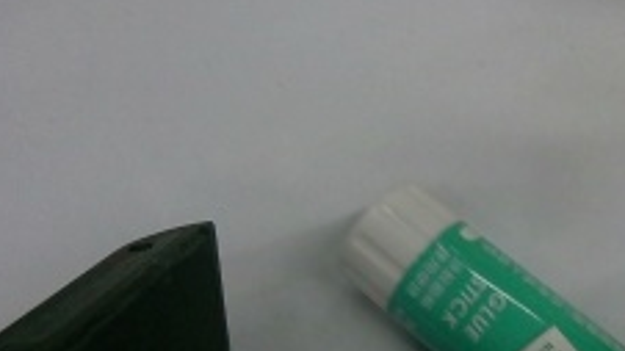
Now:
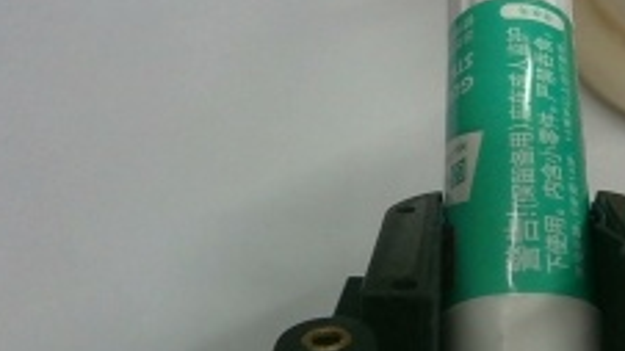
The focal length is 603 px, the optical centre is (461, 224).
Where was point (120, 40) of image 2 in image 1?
out of view
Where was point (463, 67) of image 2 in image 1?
moved
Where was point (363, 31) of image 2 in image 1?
out of view
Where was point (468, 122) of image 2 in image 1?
moved
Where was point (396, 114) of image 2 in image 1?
out of view
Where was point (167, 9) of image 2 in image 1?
out of view
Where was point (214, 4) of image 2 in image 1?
out of view
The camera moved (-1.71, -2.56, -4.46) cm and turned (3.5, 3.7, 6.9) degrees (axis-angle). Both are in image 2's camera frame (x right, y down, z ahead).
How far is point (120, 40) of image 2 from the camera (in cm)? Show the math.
In image 1: out of view, so can't triangulate
Depth ~ 23.9 cm
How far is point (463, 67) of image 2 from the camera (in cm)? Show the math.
In image 1: it moved, so can't triangulate
Depth ~ 12.3 cm
